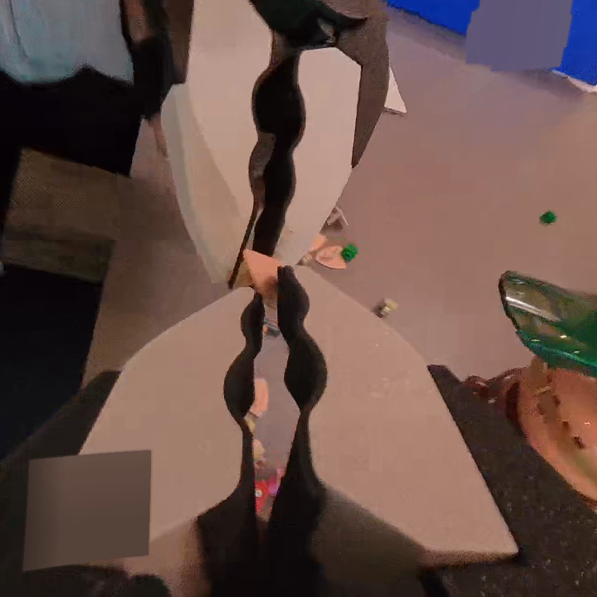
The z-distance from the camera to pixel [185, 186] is 0.143 metres.
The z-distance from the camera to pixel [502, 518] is 0.067 metres.
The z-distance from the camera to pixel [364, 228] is 0.328 metres.
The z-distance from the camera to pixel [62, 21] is 0.248 metres.
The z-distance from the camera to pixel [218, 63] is 0.147 metres.
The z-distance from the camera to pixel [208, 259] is 0.144 metres.
